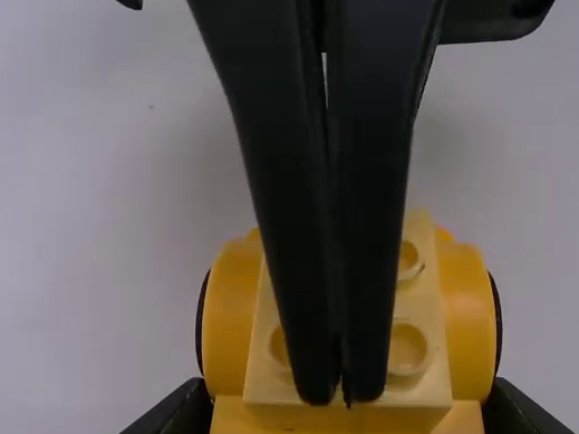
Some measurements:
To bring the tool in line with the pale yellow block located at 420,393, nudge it right.
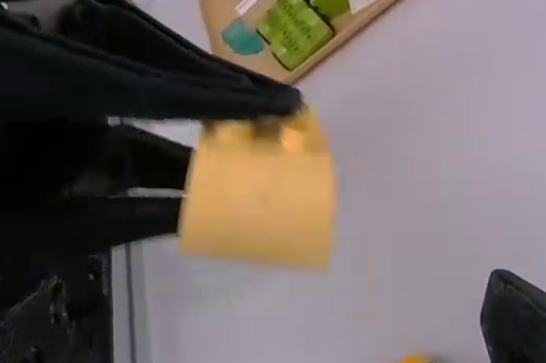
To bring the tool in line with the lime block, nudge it right.
